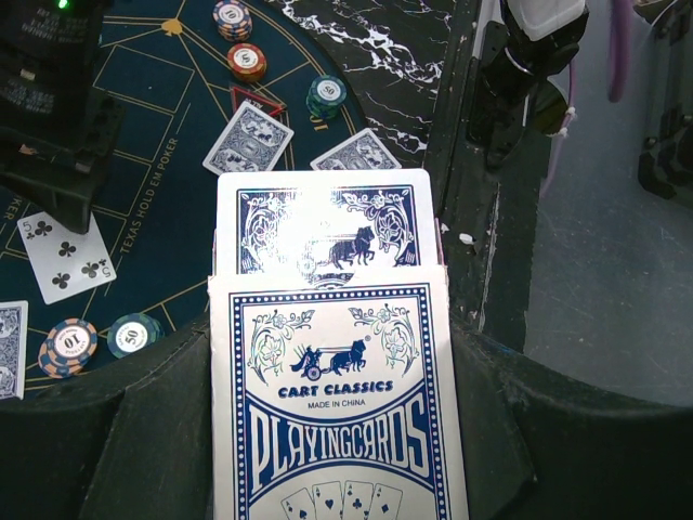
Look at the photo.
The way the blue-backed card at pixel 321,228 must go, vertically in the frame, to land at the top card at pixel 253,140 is up.
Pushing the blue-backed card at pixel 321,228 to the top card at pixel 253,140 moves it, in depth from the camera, farther
